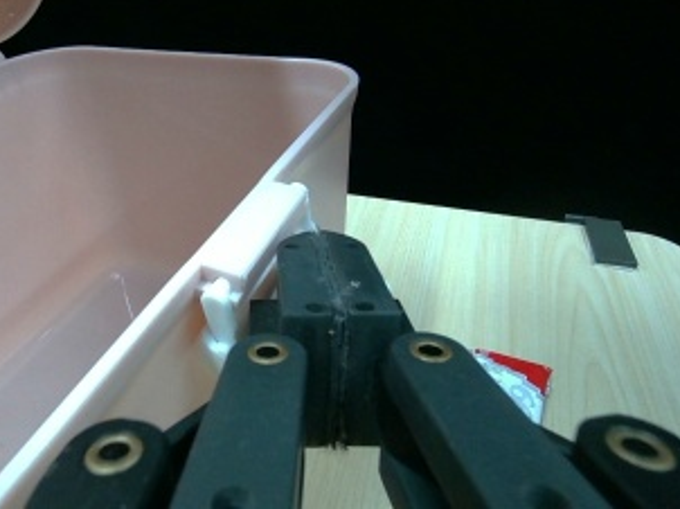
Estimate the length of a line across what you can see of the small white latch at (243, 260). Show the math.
True size ~ 1.3 cm
Edge pixels: (212, 238), (269, 279)
Size in the image = sqrt((269 - 212)**2 + (279 - 238)**2) = 70 px
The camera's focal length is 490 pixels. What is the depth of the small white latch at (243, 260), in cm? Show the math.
Depth = focal length * true size / size in the image = 490 * 1.3 / 70 = 9.1 cm
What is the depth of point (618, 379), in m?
0.21
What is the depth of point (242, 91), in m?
0.20
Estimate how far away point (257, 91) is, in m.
0.20
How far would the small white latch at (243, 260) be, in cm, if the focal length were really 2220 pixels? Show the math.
Depth = focal length * true size / size in the image = 2220 * 1.3 / 70 = 41.2 cm
